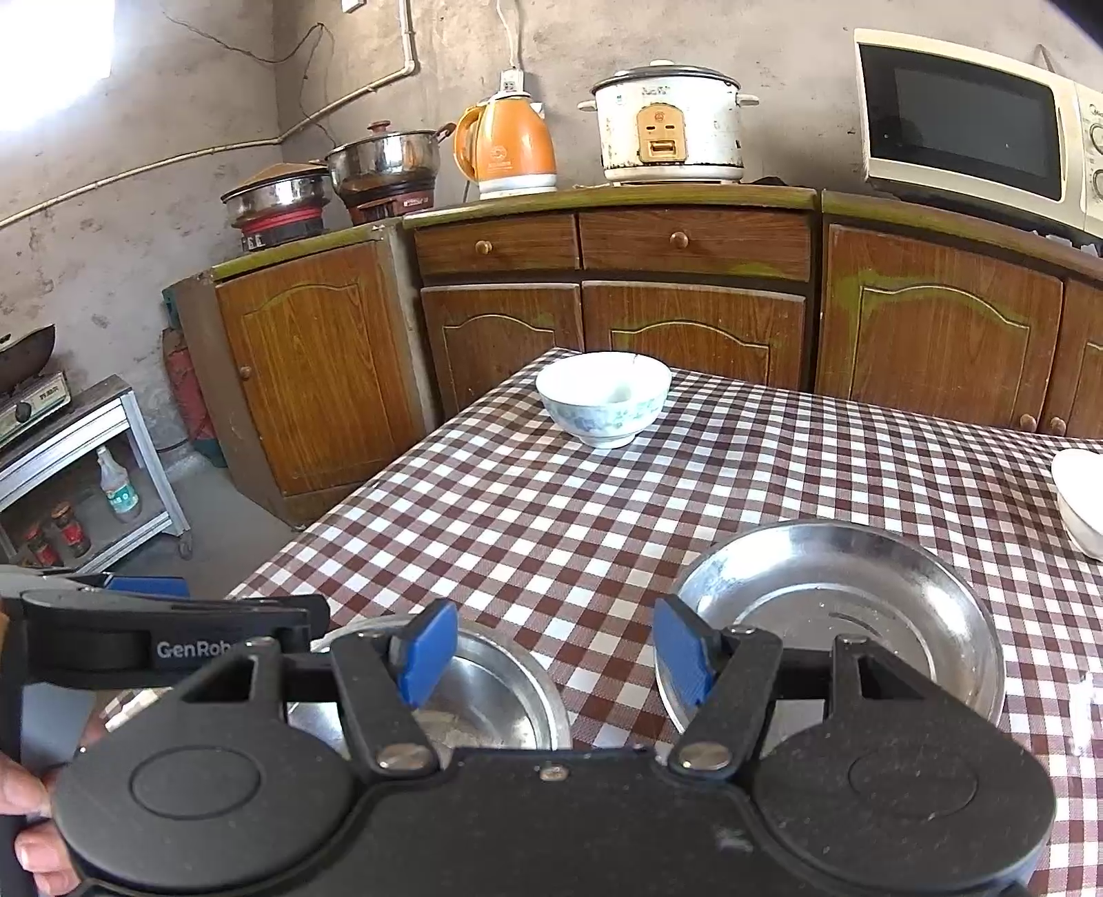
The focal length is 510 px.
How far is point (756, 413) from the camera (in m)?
0.521
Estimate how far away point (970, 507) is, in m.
0.347
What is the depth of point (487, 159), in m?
0.870
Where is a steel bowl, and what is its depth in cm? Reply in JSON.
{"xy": [491, 699], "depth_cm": 24.4}
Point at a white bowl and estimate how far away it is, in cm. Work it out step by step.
Pixel: (603, 419)
Edge pixels: (542, 400), (664, 400)
Apparent size = 664 − 542 = 122 px
Real size ≈ 10.9 cm
Distance from the camera = focal length × real size / apparent size = 510 × 10.9 / 122 = 45.6 cm
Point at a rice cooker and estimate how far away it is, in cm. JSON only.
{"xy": [668, 119], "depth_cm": 66.9}
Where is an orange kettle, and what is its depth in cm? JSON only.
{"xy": [503, 144], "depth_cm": 84.3}
